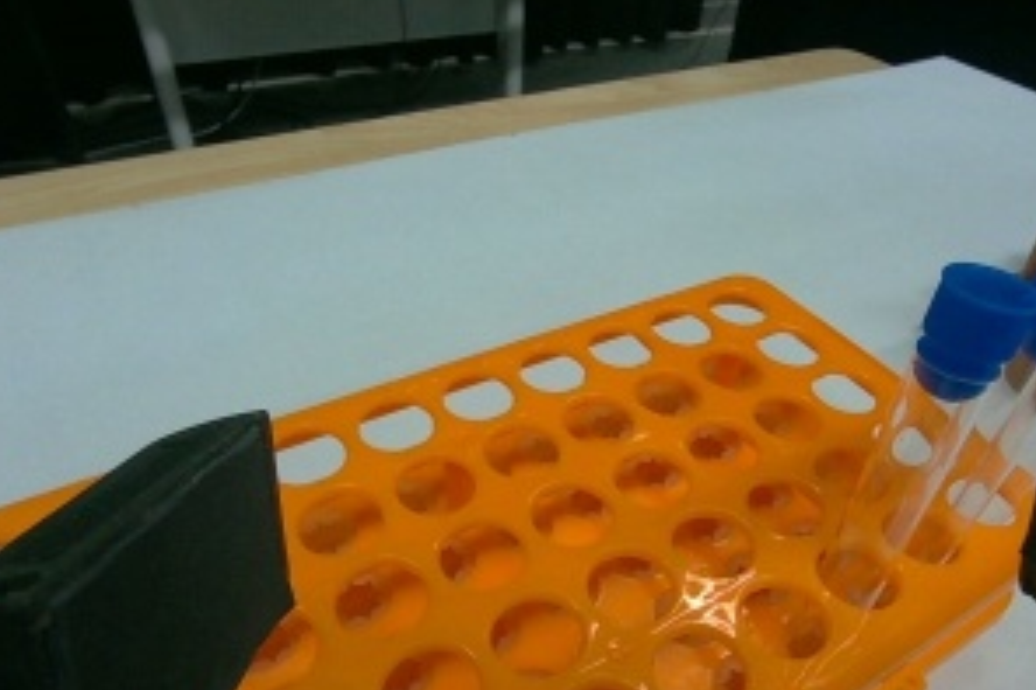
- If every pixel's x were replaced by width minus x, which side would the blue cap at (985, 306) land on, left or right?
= left
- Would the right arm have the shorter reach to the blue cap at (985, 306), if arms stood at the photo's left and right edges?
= yes
